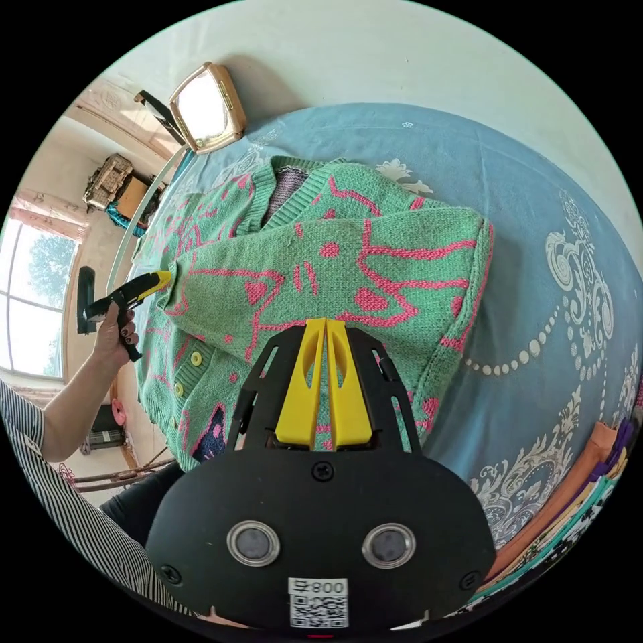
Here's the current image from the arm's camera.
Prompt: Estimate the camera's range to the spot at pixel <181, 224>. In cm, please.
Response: 33.4cm

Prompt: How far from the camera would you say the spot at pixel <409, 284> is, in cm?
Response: 16.3cm

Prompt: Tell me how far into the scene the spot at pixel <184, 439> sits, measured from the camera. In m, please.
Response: 0.230m

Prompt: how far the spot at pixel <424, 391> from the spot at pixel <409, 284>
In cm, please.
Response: 9.7cm

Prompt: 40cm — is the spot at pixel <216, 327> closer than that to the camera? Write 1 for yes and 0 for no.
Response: 1

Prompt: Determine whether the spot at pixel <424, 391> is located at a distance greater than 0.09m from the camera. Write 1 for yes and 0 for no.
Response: 1

